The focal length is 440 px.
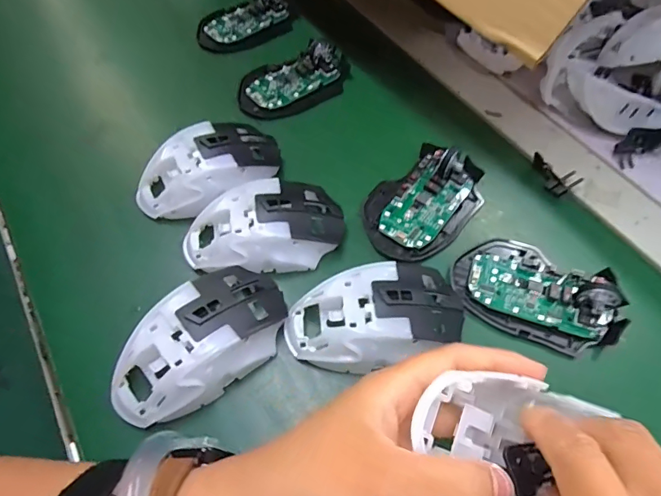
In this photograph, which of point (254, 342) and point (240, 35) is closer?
point (254, 342)

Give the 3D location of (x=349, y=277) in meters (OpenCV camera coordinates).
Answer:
(0.012, 0.019, 0.281)

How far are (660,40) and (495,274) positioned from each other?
257 mm

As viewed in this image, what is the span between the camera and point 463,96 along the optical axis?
0.42 m

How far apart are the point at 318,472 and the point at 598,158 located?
0.36 meters

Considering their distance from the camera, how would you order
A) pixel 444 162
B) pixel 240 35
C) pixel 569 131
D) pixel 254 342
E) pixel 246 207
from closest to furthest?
pixel 254 342 < pixel 246 207 < pixel 444 162 < pixel 569 131 < pixel 240 35

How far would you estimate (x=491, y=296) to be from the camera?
11.83 inches

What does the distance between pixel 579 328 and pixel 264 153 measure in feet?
0.87

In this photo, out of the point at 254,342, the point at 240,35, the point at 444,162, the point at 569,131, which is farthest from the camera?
the point at 240,35

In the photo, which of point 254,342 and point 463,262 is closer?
point 254,342

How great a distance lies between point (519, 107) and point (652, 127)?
113 millimetres

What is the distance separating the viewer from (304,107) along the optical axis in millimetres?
412

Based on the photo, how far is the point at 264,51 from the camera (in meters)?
0.46

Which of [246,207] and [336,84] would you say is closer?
[246,207]

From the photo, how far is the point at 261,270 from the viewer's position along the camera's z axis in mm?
313

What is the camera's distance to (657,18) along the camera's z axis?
36.0 centimetres

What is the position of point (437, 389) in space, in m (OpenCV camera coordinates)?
(0.044, 0.058, 0.180)

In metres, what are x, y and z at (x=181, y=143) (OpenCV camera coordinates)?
(-0.114, -0.080, 0.342)

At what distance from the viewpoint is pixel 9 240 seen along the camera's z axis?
1.102 feet

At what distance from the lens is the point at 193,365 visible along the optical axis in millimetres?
255

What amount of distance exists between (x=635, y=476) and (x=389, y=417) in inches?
3.40

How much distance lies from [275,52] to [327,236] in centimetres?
25.1

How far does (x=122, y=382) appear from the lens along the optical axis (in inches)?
10.50
